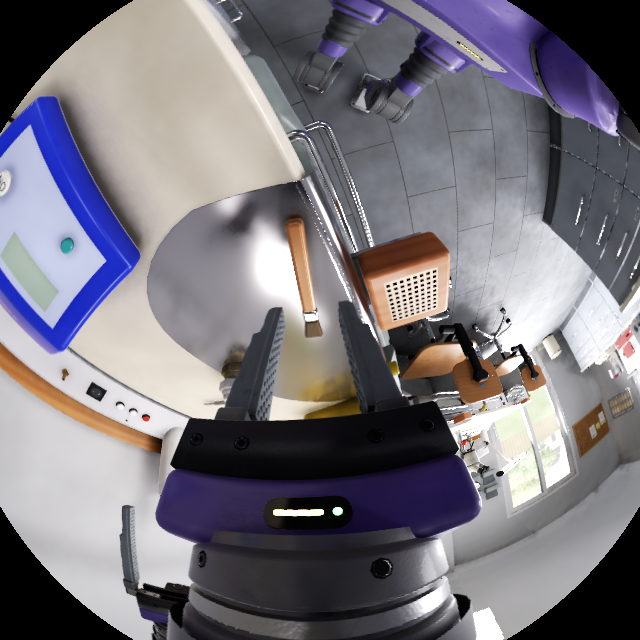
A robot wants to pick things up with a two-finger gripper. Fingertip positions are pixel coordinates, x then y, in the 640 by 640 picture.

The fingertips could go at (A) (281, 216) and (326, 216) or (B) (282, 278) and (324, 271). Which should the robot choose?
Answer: B

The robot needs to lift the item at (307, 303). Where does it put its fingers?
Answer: [[287, 289], [324, 284]]

